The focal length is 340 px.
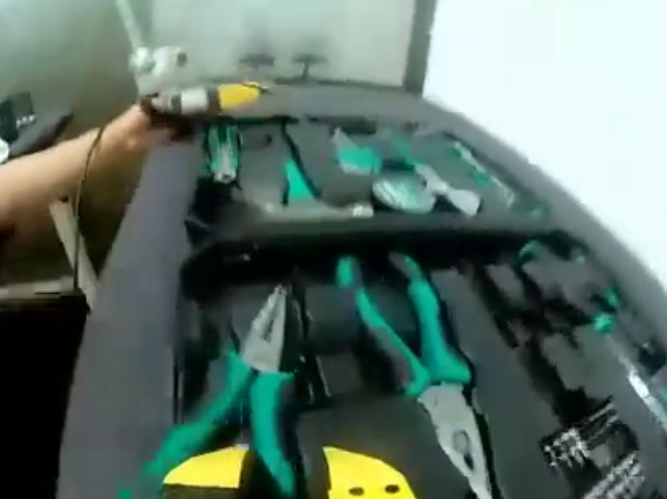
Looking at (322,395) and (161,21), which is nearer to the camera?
(322,395)

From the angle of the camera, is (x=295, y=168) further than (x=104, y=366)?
Yes

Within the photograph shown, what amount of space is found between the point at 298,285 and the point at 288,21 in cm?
91.8

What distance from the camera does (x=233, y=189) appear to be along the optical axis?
278 mm

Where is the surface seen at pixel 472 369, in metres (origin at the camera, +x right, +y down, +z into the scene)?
(0.073, 0.059, 0.159)

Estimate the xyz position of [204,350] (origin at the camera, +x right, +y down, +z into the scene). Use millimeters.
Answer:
(-62, 48, 151)

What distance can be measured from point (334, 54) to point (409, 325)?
960mm

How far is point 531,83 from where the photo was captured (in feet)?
1.93

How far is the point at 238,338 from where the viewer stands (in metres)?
0.16

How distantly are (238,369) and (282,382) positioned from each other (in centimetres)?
2.2

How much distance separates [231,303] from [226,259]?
36 mm

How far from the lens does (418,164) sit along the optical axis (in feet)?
1.20

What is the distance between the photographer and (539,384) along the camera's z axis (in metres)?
0.16

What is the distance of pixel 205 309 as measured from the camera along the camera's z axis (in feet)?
0.58

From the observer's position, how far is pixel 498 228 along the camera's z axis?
276 mm

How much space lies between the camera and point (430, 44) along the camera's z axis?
88.7cm

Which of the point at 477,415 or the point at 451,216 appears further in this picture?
the point at 451,216

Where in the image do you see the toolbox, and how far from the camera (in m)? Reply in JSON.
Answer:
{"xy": [124, 343], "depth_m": 0.178}
